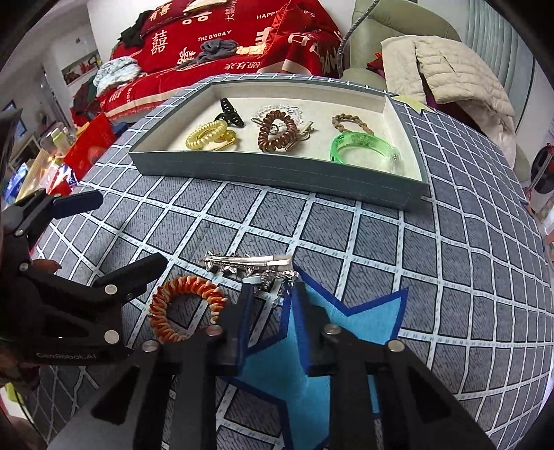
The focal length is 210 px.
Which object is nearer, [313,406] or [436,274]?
[313,406]

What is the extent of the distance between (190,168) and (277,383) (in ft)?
0.62

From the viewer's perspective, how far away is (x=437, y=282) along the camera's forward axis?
12.1 centimetres

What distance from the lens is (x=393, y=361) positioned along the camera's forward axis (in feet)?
0.18

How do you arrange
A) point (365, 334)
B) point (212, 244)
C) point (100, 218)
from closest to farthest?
point (365, 334)
point (212, 244)
point (100, 218)

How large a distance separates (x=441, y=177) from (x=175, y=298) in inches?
11.33

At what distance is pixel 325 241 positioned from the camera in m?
0.15

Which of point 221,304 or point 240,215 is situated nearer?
point 221,304

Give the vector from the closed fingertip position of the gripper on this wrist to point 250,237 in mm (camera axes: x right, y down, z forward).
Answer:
(-16, -36, 26)

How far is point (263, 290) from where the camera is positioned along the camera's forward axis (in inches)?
5.23

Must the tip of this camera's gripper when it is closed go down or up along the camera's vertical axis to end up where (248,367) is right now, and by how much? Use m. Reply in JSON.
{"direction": "down", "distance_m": 0.040}

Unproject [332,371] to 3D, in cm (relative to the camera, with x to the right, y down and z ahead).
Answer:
(2.2, 4.8, 6.3)

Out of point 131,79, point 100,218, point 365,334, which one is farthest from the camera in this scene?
point 131,79

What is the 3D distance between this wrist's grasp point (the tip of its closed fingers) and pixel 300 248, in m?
0.04

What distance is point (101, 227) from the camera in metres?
0.18

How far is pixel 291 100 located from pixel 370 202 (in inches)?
8.65

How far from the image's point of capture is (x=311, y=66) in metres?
0.67

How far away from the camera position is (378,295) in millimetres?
123

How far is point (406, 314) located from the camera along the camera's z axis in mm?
113

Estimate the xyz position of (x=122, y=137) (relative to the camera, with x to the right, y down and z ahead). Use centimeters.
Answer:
(-26.8, -17.8, 28.2)

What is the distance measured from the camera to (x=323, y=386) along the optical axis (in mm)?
98

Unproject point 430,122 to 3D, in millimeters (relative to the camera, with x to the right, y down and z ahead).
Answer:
(284, -204, 257)

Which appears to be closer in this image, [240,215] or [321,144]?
[240,215]

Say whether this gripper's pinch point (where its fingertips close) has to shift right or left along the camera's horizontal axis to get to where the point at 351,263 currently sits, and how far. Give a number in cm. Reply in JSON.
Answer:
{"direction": "right", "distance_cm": 5.4}

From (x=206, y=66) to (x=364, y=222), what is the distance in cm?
127.6

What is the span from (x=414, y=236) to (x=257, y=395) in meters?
0.16

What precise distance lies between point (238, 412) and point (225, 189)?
0.564 ft
